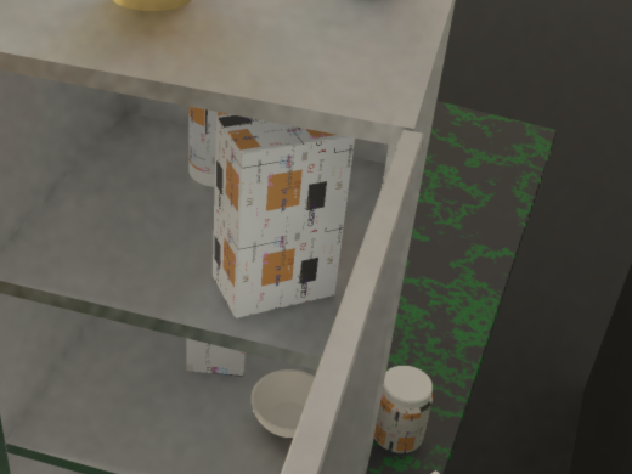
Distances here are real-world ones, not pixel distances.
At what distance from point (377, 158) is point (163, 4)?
0.334 meters

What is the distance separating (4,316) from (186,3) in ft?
1.112

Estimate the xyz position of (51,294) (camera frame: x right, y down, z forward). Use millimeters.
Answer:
(-222, 48, 715)

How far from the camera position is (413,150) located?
527 mm

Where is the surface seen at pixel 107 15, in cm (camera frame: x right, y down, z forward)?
(-16.2, -17.2, 65.3)

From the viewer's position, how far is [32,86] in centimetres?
74.6

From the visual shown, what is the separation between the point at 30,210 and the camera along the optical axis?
796 millimetres

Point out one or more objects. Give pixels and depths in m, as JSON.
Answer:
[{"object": "box", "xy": [277, 213], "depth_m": 0.660}, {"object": "jar", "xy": [404, 408], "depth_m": 1.130}]

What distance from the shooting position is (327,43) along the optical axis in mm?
644

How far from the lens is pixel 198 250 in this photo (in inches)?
30.55

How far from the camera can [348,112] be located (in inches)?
21.99

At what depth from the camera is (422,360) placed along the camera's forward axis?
1329 millimetres

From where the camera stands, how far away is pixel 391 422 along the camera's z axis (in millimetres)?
1145
